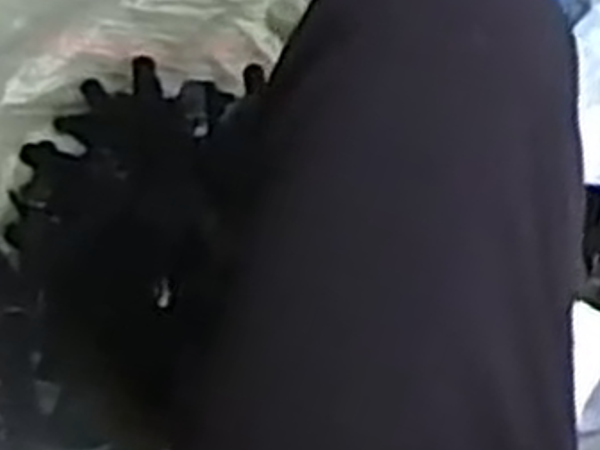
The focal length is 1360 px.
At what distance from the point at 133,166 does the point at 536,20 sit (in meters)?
0.41

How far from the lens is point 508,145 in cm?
58.1

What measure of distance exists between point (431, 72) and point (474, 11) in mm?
34

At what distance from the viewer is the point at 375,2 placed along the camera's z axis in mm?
598

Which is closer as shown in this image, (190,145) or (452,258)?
(452,258)

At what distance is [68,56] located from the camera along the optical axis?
1019 millimetres

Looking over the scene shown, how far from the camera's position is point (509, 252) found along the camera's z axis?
0.57 metres

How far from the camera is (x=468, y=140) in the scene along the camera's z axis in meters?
0.57

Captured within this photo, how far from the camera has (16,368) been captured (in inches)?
38.67

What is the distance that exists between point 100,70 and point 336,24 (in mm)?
453

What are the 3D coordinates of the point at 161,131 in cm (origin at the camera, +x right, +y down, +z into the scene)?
(-9.7, -6.6, 95.0)

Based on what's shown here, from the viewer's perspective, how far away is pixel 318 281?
0.55 metres

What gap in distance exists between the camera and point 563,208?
60.5 centimetres

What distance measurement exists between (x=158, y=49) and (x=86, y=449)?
1.027 ft

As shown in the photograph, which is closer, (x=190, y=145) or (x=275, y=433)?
(x=275, y=433)

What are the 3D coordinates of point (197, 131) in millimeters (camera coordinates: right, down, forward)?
(-72, -66, 947)

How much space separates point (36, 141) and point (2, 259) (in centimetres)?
9.5

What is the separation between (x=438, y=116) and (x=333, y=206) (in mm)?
58

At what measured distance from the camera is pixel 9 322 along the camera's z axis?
98.3 centimetres

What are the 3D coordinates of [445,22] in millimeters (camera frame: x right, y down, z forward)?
(61, -86, 579)
